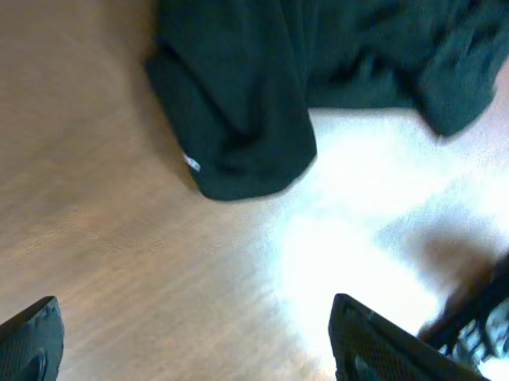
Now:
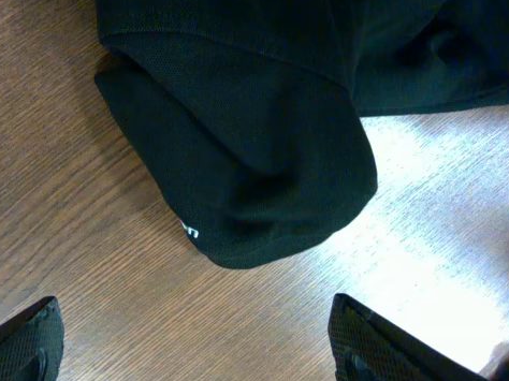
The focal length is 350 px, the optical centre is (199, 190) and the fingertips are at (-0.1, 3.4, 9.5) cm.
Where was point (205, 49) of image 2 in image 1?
[215, 50]
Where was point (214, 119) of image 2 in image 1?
[216, 93]
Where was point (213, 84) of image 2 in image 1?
[217, 71]
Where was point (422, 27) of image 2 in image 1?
[350, 59]
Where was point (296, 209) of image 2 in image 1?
[262, 163]
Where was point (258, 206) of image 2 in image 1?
[237, 156]
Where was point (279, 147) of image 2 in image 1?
[254, 116]
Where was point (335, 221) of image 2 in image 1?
[288, 176]
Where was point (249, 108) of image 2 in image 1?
[237, 89]
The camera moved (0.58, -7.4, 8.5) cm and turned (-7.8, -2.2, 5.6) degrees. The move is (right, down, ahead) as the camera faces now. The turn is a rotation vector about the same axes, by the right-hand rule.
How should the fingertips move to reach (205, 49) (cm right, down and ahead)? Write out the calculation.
In image 1: (215, 50)
Lens distortion: small
With the camera's turn undone = (215, 50) rotated by (7.8, 2.2, -5.6) degrees = (213, -11)
Parallax in y = -11 − 49 = -60 px
Pixels from centre = -11 − 190 = -201 px
Depth = (focal length × move down − pixels from centre × move ahead) / parallax = (350 × (-7.4) − (-201) × 8.5) / (-60) = (-2590 − (-1708.5)) / (-60) = -881.5 / (-60) = 14.7 cm
Right of the camera = (x − centre x) × depth / focal length = (205 − 199) × 14.7 / 350 = 0.3 cm
Down from the camera = (y − centre y) × depth / focal length = (49 − 190) × 14.7 / 350 = -5.9 cm
Offset = (right, down, depth) − fingertips = (0.3, -5.9, 14.7) − (-0.1, 3.4, 9.5) = (0.4, -9.3, 5.2) cm
Would closing now pinch that exact spot? no
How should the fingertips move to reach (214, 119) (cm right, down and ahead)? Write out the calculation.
In image 1: (216, 93)
Lens distortion: small
With the camera's turn undone = (216, 93) rotated by (7.8, 2.2, -5.6) degrees = (218, 37)
Parallax in y = 37 − 119 = -82 px
Pixels from centre = 37 − 190 = -153 px
Depth = (focal length × move down − pixels from centre × move ahead) / parallax = (350 × (-7.4) − (-153) × 8.5) / (-82) = (-2590 − (-1300.5)) / (-82) = -1289.5 / (-82) = 15.7 cm
Right of the camera = (x − centre x) × depth / focal length = (214 − 199) × 15.7 / 350 = 0.7 cm
Down from the camera = (y − centre y) × depth / focal length = (119 − 190) × 15.7 / 350 = -3.2 cm
Offset = (right, down, depth) − fingertips = (0.7, -3.2, 15.7) − (-0.1, 3.4, 9.5) = (0.8, -6.6, 6.2) cm
Would closing now pinch that exact spot? no
